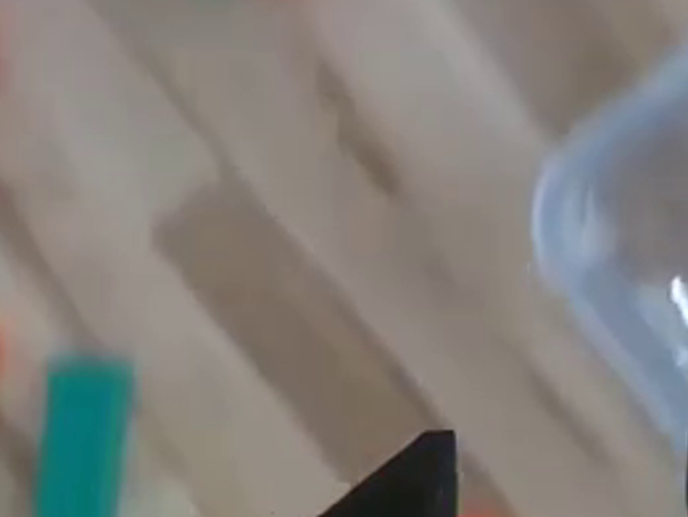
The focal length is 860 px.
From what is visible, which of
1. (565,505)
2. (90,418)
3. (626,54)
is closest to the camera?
(626,54)

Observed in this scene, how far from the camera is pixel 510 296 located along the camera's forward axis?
0.950ft

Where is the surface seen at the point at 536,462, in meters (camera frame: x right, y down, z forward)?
(0.068, 0.072, 0.294)

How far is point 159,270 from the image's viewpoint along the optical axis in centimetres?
32.1

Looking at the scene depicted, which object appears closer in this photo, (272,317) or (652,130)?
(652,130)

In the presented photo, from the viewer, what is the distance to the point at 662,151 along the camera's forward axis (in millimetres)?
271

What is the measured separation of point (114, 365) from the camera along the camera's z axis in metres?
0.33

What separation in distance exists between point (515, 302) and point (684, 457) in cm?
8.1

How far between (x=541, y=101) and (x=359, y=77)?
0.06 metres

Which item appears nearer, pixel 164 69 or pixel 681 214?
pixel 681 214

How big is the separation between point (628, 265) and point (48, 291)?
0.21m

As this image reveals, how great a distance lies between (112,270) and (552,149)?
0.16 metres

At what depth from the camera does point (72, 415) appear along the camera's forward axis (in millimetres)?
326

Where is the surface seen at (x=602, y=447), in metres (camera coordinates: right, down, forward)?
(0.090, 0.066, 0.287)

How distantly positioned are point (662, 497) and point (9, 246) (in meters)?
0.25

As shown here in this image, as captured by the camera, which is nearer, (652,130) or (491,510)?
(652,130)

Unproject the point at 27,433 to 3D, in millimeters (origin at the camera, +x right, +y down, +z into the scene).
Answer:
(-116, 66, 342)

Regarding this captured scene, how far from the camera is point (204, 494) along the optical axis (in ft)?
1.07

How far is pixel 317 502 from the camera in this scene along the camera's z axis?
317 millimetres

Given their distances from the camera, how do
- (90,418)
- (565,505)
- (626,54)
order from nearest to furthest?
1. (626,54)
2. (565,505)
3. (90,418)

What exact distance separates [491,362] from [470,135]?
7.8cm

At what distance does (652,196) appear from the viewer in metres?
0.27

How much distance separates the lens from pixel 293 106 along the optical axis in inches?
11.86
